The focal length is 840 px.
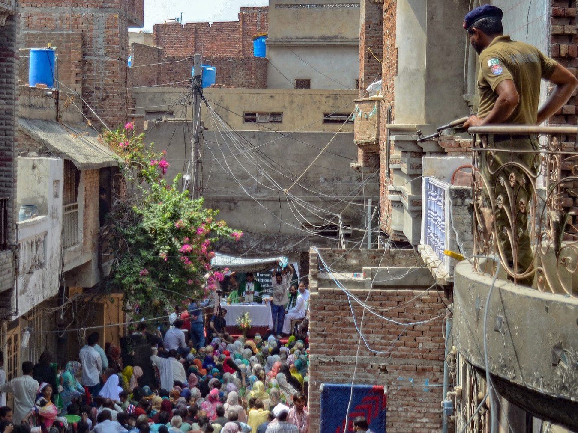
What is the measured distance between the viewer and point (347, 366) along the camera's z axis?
10180 millimetres

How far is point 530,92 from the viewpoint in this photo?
196 inches

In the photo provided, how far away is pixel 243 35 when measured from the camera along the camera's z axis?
4535 cm

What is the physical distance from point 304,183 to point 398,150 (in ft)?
41.5

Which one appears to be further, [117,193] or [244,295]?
[244,295]

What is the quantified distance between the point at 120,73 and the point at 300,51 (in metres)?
18.8

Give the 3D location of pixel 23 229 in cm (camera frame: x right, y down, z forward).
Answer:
(-367, 18, 1147)

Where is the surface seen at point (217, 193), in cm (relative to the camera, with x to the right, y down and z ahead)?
(-219, -71, 2542)

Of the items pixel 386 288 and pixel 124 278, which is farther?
pixel 124 278

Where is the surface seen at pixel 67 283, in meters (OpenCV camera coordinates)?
(-4.45, 1.36, 16.68)

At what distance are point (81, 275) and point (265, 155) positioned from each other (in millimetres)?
10017

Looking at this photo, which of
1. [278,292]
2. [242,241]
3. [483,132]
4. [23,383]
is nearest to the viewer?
[483,132]

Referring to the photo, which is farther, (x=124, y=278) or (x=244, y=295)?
(x=244, y=295)

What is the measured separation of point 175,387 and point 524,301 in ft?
33.0

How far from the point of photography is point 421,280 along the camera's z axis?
10716 mm

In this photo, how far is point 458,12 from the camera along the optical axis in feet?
39.7

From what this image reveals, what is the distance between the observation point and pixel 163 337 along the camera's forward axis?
17.2 meters

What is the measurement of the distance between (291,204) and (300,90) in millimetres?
7923

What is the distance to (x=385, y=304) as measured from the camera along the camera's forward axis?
10048 millimetres

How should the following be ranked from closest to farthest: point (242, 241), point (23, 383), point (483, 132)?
point (483, 132) < point (23, 383) < point (242, 241)

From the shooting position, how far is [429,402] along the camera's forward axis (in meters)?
10.0

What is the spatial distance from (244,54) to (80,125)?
27.8m

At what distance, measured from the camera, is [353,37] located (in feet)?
123
